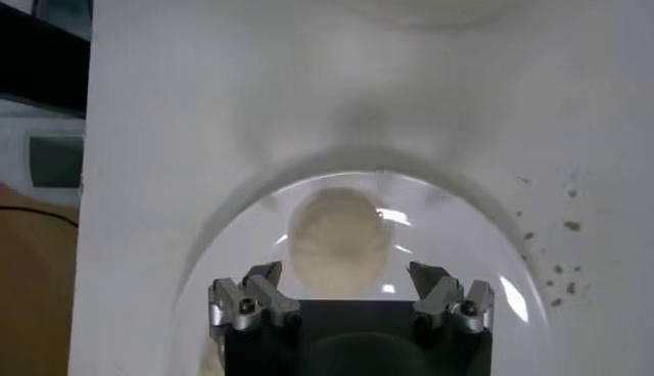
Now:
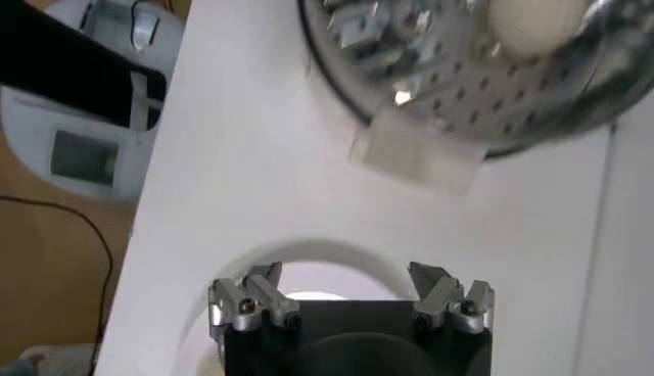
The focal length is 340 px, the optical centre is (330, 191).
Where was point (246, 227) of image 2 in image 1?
[234, 154]
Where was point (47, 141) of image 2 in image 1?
[21, 150]
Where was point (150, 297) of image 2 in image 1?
[123, 272]
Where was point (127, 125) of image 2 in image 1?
hidden
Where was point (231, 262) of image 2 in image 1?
[222, 205]
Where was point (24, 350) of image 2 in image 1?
out of view
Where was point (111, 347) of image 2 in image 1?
[84, 348]
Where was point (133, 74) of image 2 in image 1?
hidden
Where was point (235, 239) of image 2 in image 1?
[221, 173]
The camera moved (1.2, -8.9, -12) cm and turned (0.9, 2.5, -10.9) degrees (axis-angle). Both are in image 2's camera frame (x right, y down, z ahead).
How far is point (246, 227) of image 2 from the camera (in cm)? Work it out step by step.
Same point in image 1: (234, 154)
Lens distortion: small
Corrected for the turn = (234, 154) rotated by (-0.9, -2.5, 10.9) degrees = (226, 140)
Parallax in y = 140 - 227 = -87 px
Pixels from centre = 140 - 191 = -51 px
Depth = (focal length · move down - pixels from centre · move ahead) / parallax = (340 · (-8.9) - (-51) · (-12)) / (-87) = (-3026 - 612) / (-87) = -3638 / (-87) = 41.8 cm
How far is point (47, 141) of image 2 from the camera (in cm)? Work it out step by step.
Same point in image 1: (21, 150)
Lens distortion: small
Corrected for the turn = (21, 150) rotated by (-0.9, -2.5, 10.9) degrees = (8, 93)
Parallax in y = 93 - 141 = -48 px
Pixels from centre = 93 - 191 = -98 px
Depth = (focal length · move down - pixels from centre · move ahead) / parallax = (340 · (-8.9) - (-98) · (-12)) / (-48) = (-3026 - 1176) / (-48) = -4202 / (-48) = 87.5 cm
